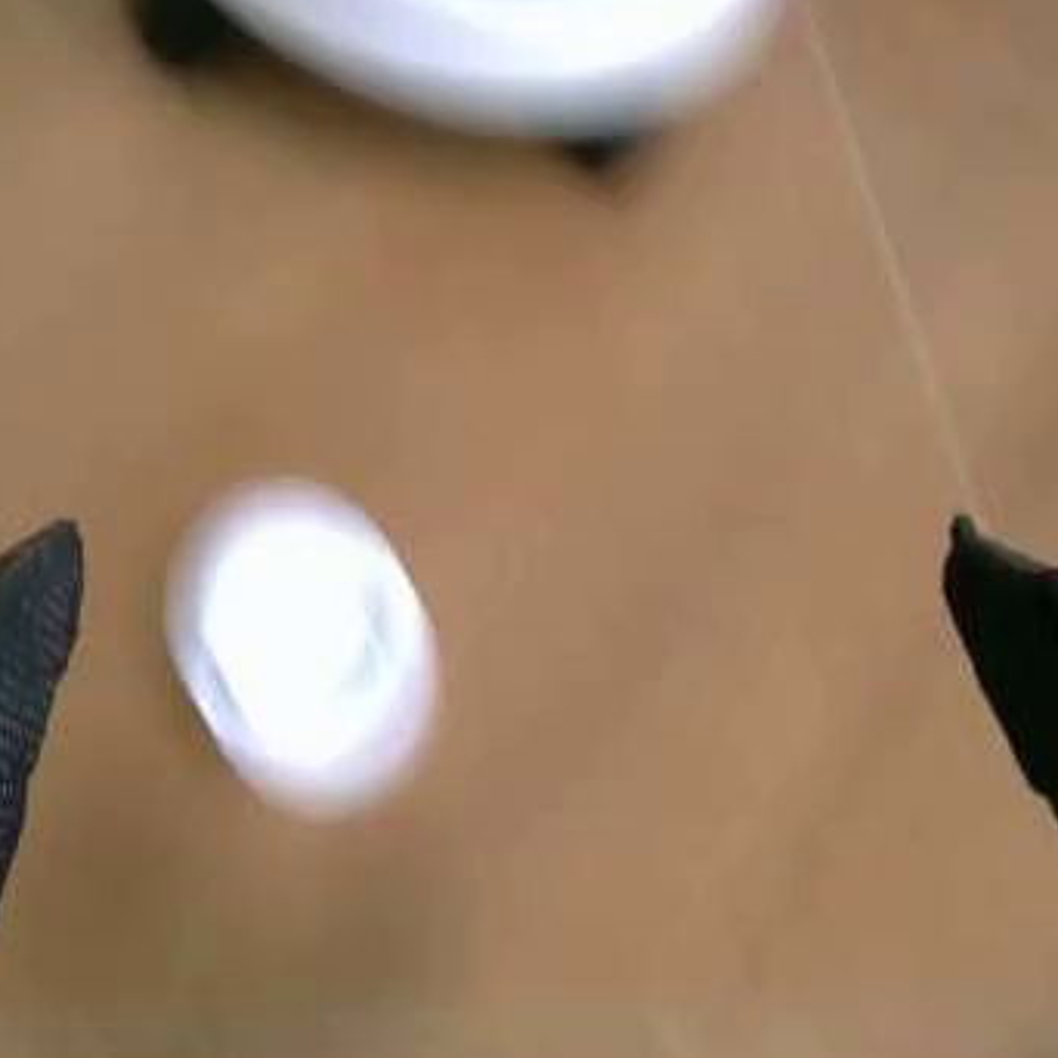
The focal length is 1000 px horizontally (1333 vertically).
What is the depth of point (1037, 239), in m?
0.581
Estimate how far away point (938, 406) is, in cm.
50.9
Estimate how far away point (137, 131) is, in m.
0.484
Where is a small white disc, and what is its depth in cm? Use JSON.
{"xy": [301, 641], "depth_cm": 38.2}
